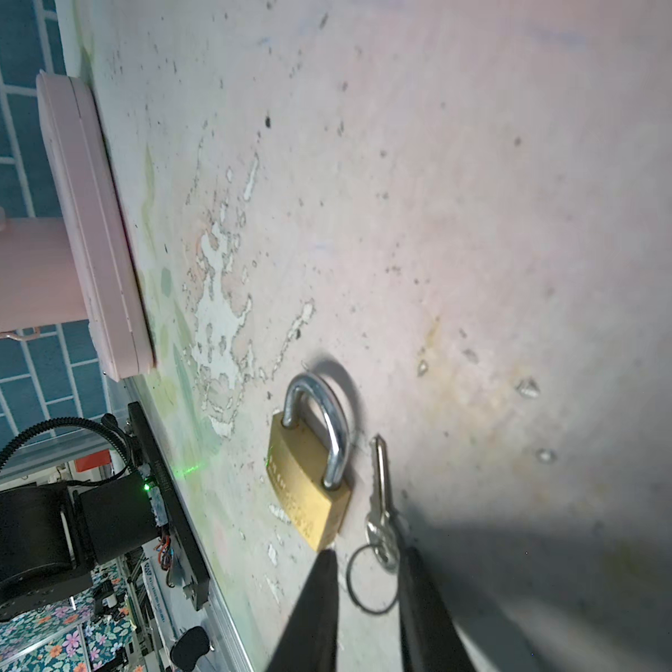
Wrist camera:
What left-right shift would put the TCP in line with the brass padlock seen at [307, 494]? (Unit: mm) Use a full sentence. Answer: The left/right gap between the gripper fingers and the brass padlock seen at [307, 494] measures 15 mm to the left.
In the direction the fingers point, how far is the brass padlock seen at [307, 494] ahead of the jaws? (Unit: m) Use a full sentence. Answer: Counting only the direction the gripper points, the brass padlock seen at [307, 494] is ahead of the jaw tips by 0.023 m.
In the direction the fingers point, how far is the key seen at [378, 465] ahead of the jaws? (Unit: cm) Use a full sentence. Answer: Along where the gripper points, the separation between its tips and the key seen at [378, 465] is 1.4 cm.
